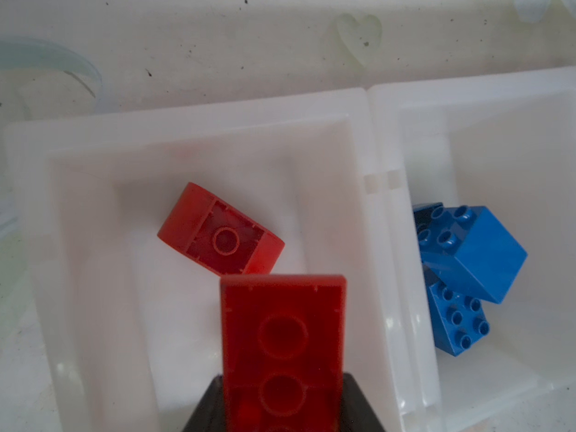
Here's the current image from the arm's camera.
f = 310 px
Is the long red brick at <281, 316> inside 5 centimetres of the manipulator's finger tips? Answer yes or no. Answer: yes
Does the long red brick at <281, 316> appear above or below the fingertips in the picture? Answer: above
